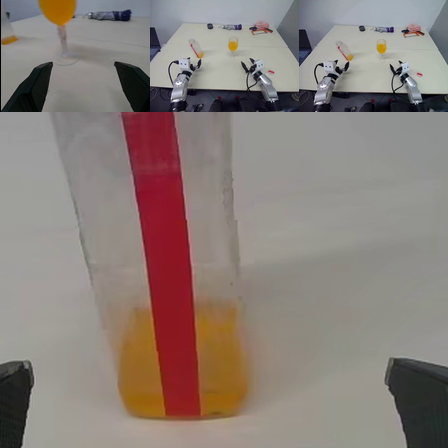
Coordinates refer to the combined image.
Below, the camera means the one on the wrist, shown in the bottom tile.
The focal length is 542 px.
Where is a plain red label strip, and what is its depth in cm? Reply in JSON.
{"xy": [156, 234], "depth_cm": 14.3}
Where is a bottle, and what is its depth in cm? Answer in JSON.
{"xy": [156, 207], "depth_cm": 13.9}
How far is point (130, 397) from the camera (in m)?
0.17
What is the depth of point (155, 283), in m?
0.15
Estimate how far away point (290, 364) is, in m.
0.19
